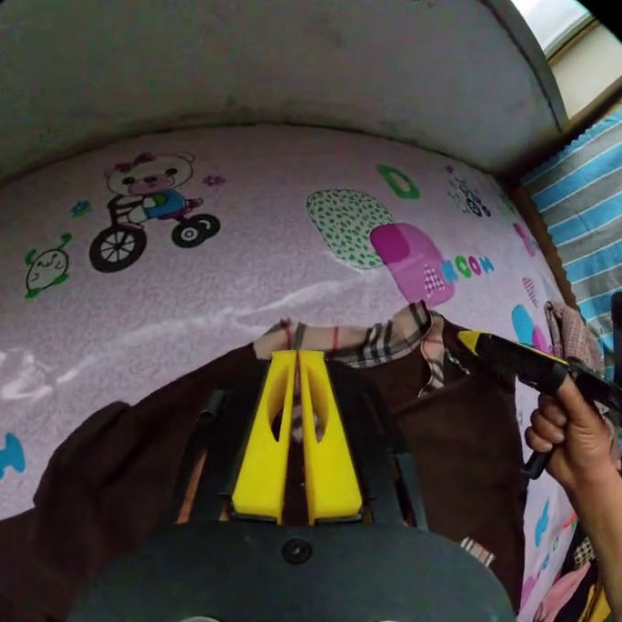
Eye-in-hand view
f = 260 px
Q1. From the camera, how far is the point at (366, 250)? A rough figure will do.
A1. 305 millimeters.

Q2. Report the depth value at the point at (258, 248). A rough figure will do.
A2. 250 millimeters.

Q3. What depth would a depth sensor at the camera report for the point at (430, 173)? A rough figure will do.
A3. 512 millimeters.

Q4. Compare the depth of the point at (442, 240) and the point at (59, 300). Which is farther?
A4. The point at (442, 240).

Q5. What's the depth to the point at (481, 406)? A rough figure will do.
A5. 268 millimeters.

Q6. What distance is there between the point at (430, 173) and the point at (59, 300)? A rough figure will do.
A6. 671 millimeters.

